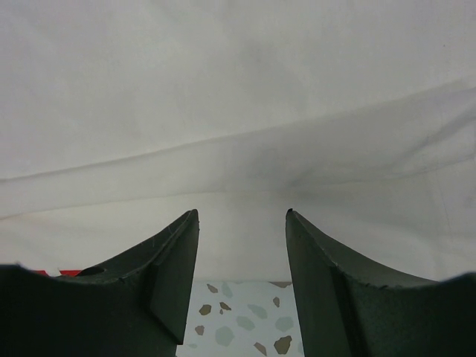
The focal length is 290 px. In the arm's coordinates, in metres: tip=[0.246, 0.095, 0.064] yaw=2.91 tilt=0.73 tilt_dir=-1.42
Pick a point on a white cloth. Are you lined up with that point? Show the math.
White cloth: pixel (242, 111)
Spot straight below the gripper: (267, 193)
Offset right in the picture ≈ -0.017 m
Offset up in the picture ≈ 0.055 m
Picture right, in the arm's axes = (cos(yaw), sin(yaw)) = (cos(2.91), sin(2.91)) = (-0.973, 0.230)
Picture up, in the arm's axes = (-sin(yaw), cos(yaw)) = (-0.230, -0.973)
Move = offset right * picture right + offset up * picture up = -0.017 * (-0.973, 0.230) + 0.055 * (-0.230, -0.973) = (0.004, -0.057) m
New position = tip + move = (0.246, 0.095) + (0.004, -0.057) = (0.250, 0.038) m
Distance to move = sqrt(0.004^2 + (-0.057)^2) = 0.057 m
Lined up (within 0.02 m)? 0.057 >= 0.02, so no
